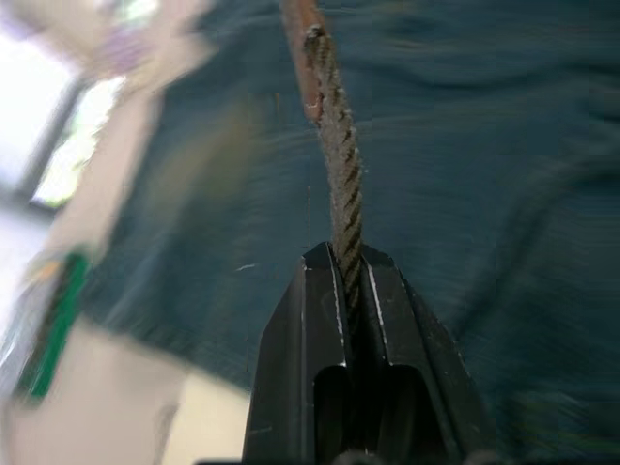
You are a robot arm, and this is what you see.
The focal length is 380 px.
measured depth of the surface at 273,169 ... 24.9 centimetres.
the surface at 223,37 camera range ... 37.2 centimetres.
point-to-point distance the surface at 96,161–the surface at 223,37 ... 26.3 centimetres.
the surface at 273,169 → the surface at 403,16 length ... 11.5 centimetres.
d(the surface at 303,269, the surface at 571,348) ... 9.5 centimetres.
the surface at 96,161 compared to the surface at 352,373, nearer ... The surface at 352,373.
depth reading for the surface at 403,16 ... 21.2 centimetres.
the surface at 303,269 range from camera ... 7.8 centimetres.
